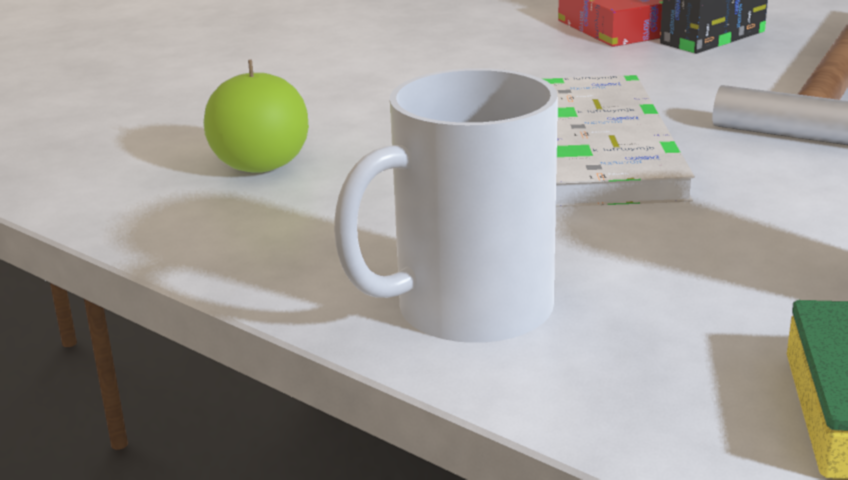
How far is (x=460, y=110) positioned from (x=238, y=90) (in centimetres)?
18.3

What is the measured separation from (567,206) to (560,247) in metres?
0.051

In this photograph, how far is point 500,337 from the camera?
53.5 centimetres

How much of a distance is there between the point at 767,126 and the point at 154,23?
54.7 centimetres

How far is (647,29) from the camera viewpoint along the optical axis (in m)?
0.927

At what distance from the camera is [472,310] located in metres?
0.528

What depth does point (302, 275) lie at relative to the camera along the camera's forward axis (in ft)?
1.964

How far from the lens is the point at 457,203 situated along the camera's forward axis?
50.5 cm

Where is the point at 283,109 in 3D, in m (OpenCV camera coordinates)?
(-0.083, -0.077, 0.691)

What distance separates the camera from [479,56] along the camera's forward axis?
91.1 centimetres

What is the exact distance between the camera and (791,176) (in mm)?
689

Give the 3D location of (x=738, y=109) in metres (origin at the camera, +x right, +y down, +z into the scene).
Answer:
(0.198, -0.082, 0.741)

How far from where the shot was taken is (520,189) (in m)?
0.506

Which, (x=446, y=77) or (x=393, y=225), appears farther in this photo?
(x=393, y=225)

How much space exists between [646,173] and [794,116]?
129 millimetres

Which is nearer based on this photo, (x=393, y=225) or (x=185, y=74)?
(x=393, y=225)

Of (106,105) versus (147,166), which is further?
(106,105)
